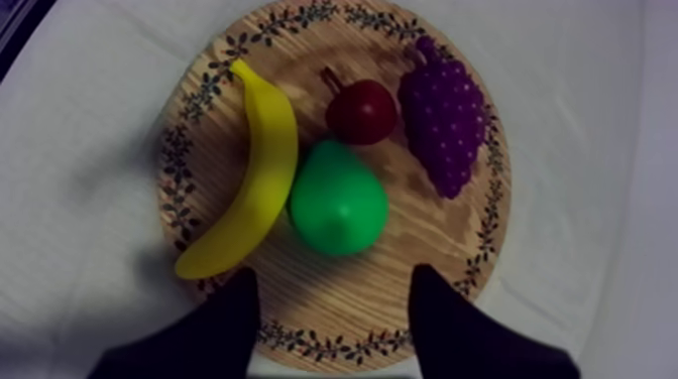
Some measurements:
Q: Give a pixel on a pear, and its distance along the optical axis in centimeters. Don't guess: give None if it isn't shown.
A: x=338, y=202, 24 centimetres
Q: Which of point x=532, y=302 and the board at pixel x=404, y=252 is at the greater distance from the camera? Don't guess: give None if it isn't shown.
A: Point x=532, y=302 is further.
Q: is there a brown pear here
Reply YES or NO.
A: NO.
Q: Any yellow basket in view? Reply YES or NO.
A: NO.
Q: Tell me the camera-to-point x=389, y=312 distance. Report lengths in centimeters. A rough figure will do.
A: 30 centimetres from the camera.
